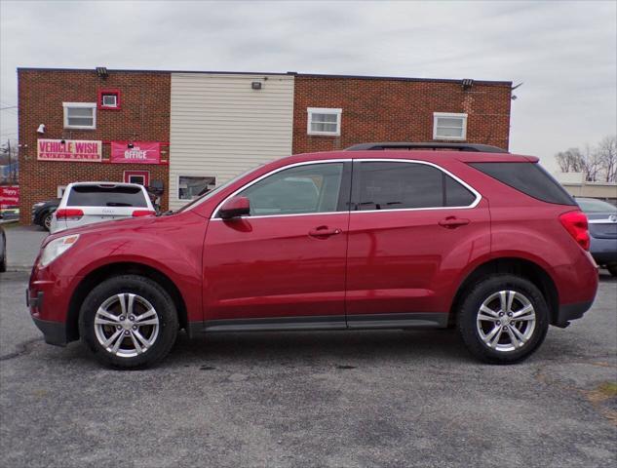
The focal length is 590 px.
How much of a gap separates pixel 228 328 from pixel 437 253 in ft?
5.86

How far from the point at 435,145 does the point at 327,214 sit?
1261 millimetres

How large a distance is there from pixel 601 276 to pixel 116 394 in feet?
34.5

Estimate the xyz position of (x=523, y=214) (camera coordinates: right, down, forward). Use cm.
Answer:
(179, -17, 488)

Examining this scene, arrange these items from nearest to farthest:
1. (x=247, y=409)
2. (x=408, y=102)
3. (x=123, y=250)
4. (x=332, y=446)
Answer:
(x=332, y=446), (x=247, y=409), (x=123, y=250), (x=408, y=102)

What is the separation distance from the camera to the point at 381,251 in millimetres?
4730

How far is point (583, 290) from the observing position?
4945 millimetres

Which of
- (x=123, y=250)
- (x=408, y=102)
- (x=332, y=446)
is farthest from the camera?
(x=408, y=102)

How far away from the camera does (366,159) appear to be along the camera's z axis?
4961 mm

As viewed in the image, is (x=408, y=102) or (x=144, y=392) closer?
(x=144, y=392)

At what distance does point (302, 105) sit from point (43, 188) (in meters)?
10.5

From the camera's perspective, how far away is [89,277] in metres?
4.71

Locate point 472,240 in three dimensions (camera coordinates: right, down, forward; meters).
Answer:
(1.34, 0.05, 4.80)

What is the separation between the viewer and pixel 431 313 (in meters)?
4.82

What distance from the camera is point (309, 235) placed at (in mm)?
4688

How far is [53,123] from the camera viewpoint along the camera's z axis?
74.2 ft

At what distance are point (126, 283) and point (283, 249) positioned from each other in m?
1.26

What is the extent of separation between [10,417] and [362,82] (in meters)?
20.3

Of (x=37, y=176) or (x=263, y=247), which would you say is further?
(x=37, y=176)

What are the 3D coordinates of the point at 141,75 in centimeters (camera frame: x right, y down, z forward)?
(-636, -604, 2244)

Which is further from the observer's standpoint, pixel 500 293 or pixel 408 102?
pixel 408 102

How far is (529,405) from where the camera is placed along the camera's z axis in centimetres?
391

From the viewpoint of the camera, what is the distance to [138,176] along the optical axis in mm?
22625
